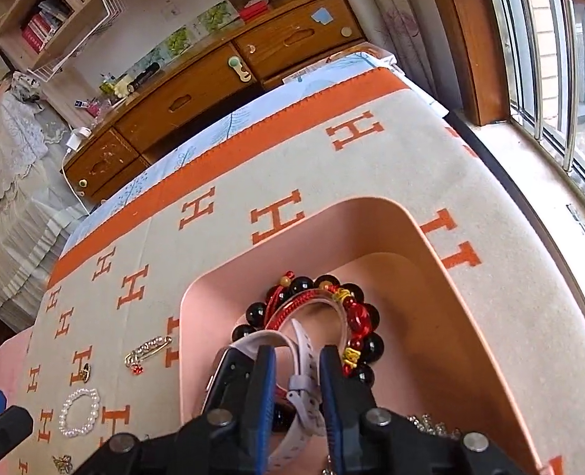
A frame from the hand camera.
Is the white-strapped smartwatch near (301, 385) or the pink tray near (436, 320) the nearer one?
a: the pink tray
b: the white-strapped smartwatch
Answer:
b
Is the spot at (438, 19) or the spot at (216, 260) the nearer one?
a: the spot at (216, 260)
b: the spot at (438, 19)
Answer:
a
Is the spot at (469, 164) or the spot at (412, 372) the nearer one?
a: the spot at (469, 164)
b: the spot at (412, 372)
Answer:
b
